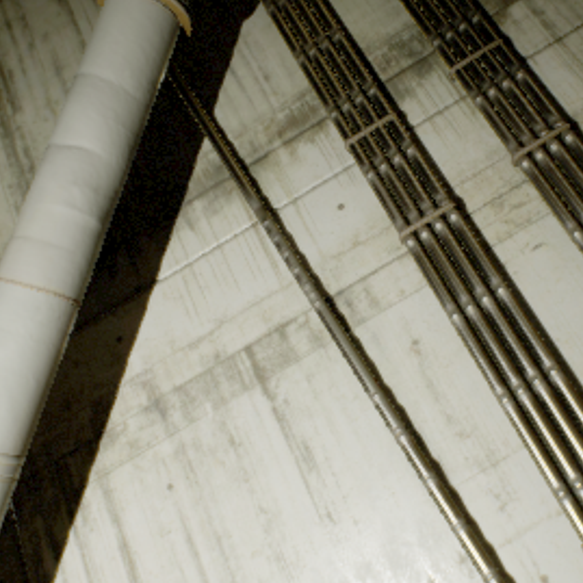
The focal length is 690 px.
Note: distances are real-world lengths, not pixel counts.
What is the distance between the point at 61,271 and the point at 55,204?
396 millimetres

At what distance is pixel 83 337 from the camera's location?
17.8 feet

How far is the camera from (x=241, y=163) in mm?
5377

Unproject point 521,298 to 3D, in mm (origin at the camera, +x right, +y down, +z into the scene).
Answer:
(1475, 38, 4299)

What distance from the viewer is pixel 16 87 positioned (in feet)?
21.4

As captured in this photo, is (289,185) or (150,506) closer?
(150,506)

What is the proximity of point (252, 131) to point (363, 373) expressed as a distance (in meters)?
2.19

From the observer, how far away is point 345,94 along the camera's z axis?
5.07 metres

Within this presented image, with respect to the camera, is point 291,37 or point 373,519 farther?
point 291,37

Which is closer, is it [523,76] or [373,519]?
[373,519]

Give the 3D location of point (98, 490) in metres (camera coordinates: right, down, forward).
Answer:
(-1.30, 1.36, 4.99)

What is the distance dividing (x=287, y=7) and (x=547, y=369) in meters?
3.47

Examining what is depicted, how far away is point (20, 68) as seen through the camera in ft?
21.5

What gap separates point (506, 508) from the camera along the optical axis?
3989 millimetres

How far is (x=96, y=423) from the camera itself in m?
5.16

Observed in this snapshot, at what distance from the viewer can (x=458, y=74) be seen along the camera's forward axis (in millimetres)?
4763

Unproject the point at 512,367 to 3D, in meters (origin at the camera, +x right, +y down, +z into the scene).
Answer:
(1.34, 0.45, 4.06)

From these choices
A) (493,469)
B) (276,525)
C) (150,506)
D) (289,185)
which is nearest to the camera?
(493,469)

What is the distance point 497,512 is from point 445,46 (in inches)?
125

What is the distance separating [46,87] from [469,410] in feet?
15.3

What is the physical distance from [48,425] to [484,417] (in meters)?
3.14

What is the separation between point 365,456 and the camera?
4382 mm

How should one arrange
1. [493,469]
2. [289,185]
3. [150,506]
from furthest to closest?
[289,185], [150,506], [493,469]
